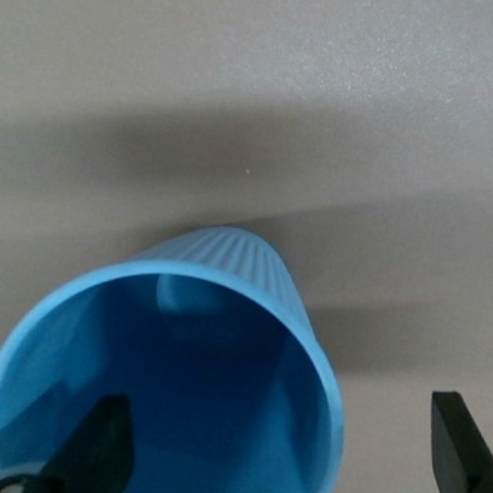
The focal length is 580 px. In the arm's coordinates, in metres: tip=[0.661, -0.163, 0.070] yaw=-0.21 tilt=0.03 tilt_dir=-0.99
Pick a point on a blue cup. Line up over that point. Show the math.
Blue cup: at (194, 327)
Spot straight below the gripper: (287, 320)
Offset right in the image ~ -0.038 m
Offset up in the image ~ -0.002 m
Image right, in the arm's axes = (cos(yaw), sin(yaw)) = (cos(-0.21), sin(-0.21)) = (0.978, -0.208)
Image up, in the arm's axes = (-sin(yaw), cos(yaw)) = (0.208, 0.978)
Move = offset right * image right + offset up * image up = -0.038 * (0.978, -0.208) + (-0.002) * (0.208, 0.978) = (-0.038, 0.006) m
Goal = tip + move = (0.661, -0.163) + (-0.038, 0.006) = (0.623, -0.157) m
Length of the move = sqrt((-0.038)**2 + 0.006**2) = 0.038 m
Already lined up (within 0.02 m)? 0.038 >= 0.02, so no
